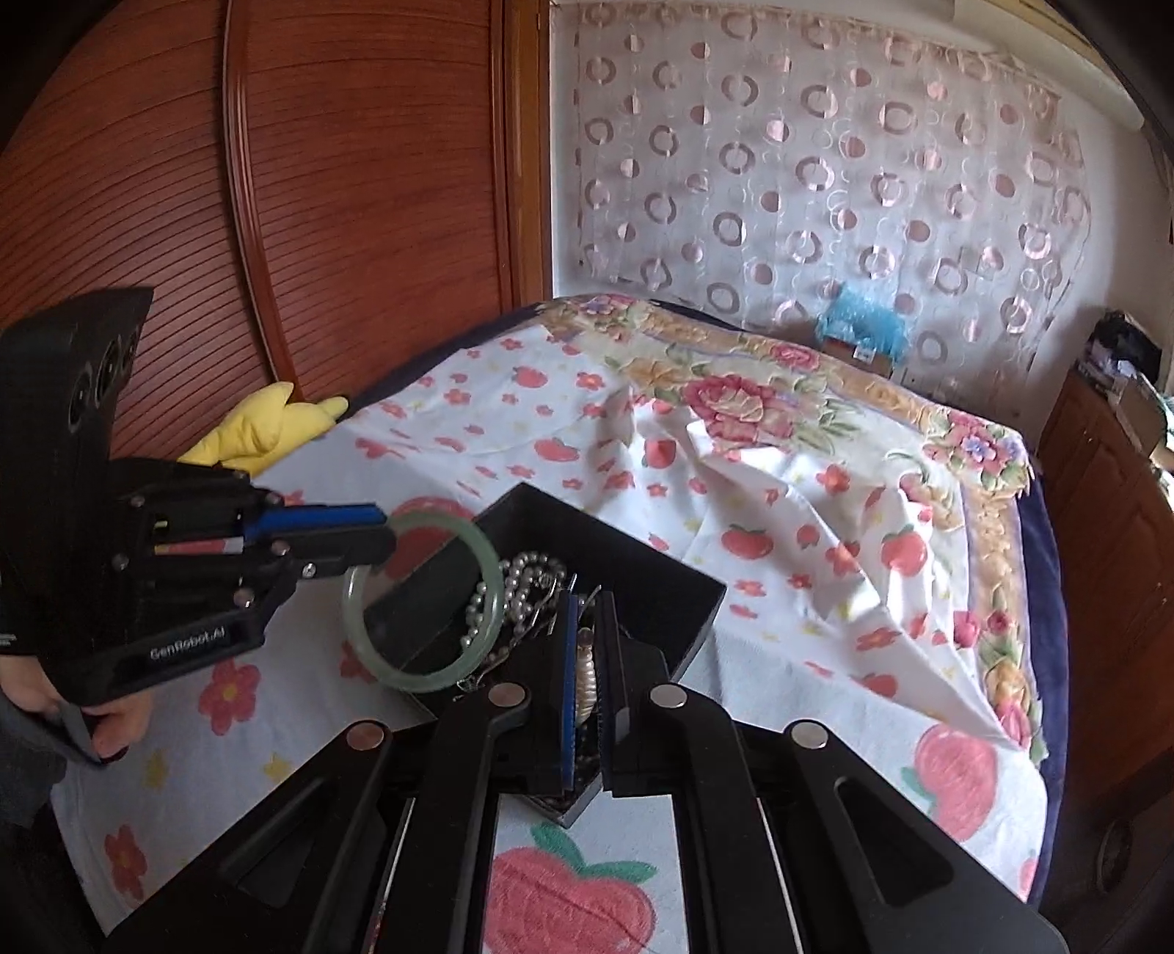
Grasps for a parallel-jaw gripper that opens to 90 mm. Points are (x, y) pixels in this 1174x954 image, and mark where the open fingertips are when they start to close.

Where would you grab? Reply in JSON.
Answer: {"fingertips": [[380, 561], [504, 684]]}

